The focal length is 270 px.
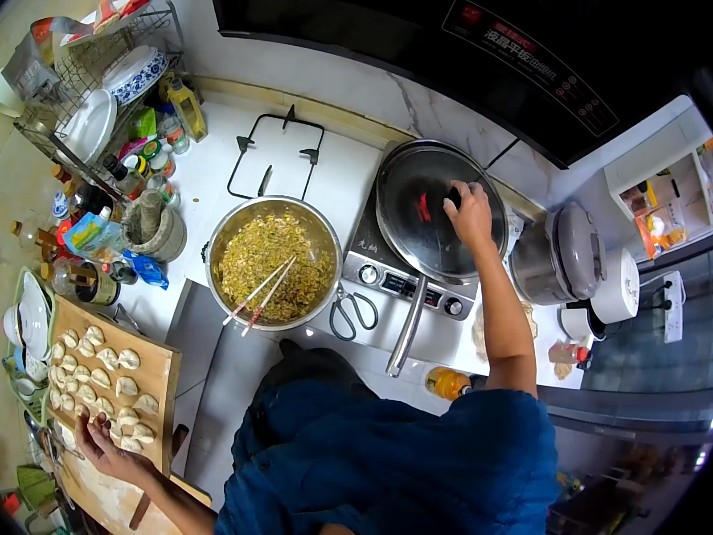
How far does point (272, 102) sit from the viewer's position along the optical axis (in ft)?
2.19

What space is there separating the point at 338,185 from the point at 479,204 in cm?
37.6

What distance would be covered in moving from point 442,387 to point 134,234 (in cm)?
140.5

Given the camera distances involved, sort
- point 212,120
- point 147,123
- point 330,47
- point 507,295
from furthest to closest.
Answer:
point 212,120
point 147,123
point 330,47
point 507,295

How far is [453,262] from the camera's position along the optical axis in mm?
571

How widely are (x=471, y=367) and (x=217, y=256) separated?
0.73 meters

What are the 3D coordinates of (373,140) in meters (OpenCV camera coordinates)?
(0.052, -0.359, 0.719)

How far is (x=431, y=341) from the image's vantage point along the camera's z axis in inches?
25.09

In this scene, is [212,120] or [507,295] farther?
[212,120]

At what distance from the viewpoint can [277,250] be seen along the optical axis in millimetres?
612

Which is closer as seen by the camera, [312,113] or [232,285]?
[232,285]

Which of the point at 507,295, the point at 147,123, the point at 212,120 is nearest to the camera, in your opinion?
the point at 507,295

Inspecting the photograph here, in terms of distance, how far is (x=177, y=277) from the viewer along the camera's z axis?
1.890ft

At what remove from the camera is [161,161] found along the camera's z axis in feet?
1.77

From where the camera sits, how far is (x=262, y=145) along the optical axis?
670 millimetres

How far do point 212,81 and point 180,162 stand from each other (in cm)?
27.7

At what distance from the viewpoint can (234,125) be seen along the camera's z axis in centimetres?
67.0

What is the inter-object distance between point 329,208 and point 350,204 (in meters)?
0.06

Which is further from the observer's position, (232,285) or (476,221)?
(232,285)

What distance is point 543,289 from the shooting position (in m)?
0.69

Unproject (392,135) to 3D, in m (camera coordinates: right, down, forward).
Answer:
(0.103, -0.363, 0.690)

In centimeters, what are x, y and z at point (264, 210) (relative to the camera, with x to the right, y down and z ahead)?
(-21.3, -13.3, 60.5)

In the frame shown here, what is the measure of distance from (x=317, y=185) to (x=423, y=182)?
27.0 centimetres
